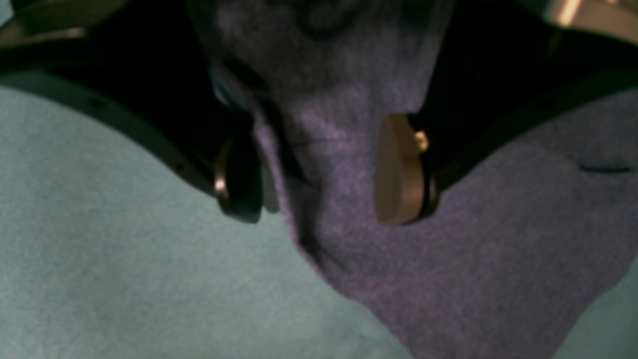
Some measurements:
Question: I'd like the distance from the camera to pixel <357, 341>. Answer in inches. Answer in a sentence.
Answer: Looking through the camera, pixel <357, 341> is about 5.1 inches away.

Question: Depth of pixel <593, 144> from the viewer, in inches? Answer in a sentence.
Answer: Pixel <593, 144> has a depth from the camera of 6.0 inches.

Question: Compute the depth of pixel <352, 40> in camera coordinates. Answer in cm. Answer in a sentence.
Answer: The camera sees pixel <352, 40> at a depth of 11.5 centimeters.

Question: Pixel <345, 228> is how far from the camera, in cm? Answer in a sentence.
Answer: Pixel <345, 228> is at a depth of 12.0 centimeters.

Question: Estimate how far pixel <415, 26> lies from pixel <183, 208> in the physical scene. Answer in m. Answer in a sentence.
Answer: Measured in 3D, the distance from pixel <183, 208> to pixel <415, 26> is 0.127 meters.

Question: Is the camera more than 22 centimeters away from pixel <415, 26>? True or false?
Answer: False.

